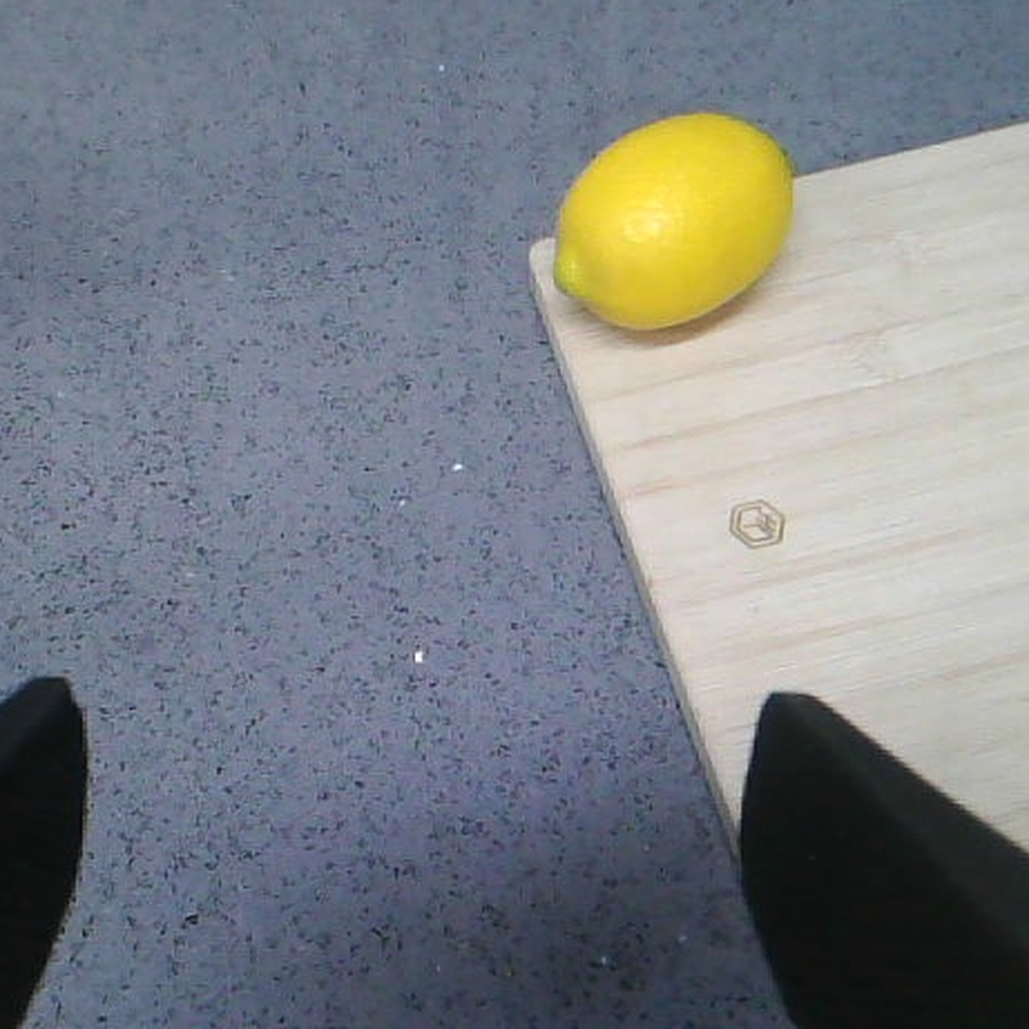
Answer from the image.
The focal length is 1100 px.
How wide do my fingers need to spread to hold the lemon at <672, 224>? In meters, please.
0.076
